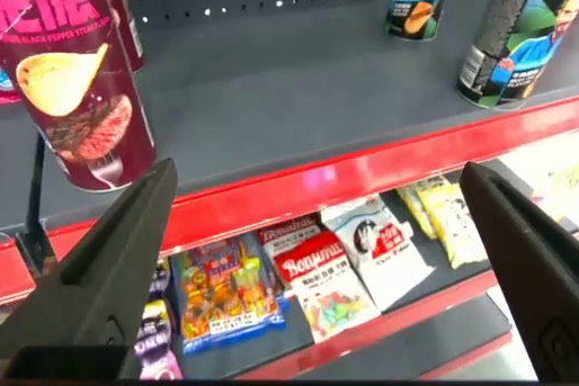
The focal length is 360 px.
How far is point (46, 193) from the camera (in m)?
0.25
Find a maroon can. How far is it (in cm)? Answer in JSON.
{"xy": [68, 82], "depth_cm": 19.1}
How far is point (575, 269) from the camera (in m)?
0.08
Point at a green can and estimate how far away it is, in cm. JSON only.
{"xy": [508, 48], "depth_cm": 30.8}
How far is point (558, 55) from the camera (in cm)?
41.2
